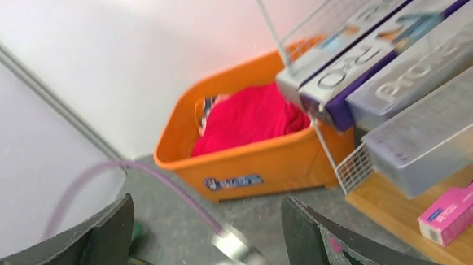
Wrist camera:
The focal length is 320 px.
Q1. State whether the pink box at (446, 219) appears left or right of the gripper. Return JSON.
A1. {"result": "right"}

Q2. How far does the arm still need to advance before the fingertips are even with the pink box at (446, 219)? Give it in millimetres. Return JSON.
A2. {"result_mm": 116}

